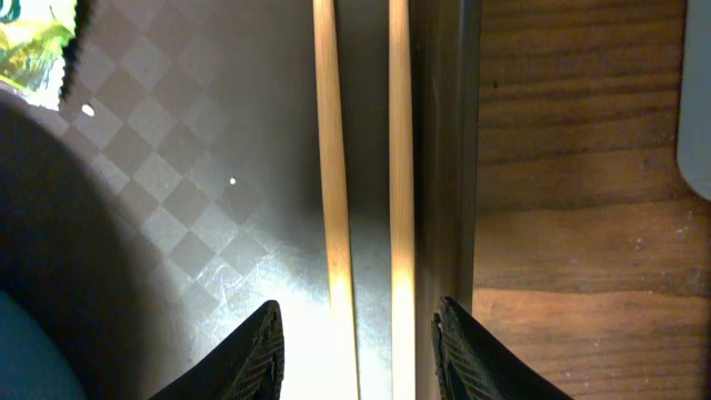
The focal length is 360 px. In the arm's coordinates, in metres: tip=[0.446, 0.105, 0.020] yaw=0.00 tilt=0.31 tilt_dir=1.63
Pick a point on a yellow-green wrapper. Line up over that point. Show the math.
Yellow-green wrapper: at (38, 26)
Going straight down, the gripper lands at: (353, 295)
Error right in the picture ≈ -0.094 m
Error up in the picture ≈ 0.083 m
Picture right, in the arm's axes = (cos(yaw), sin(yaw)) = (cos(0.00), sin(0.00)) = (1.000, 0.000)
Picture up, in the arm's axes = (-sin(yaw), cos(yaw)) = (0.000, 1.000)
Move = error right × picture right + error up × picture up = -0.094 × (1.000, 0.000) + 0.083 × (0.000, 1.000) = (-0.094, 0.083) m
Target = tip + move = (0.446, 0.105) + (-0.094, 0.083) = (0.352, 0.188) m
Length of the move = √((-0.094)² + 0.083²) = 0.125 m
Lined up before moving (within 0.02 m)? 0.125 ≥ 0.02, so no
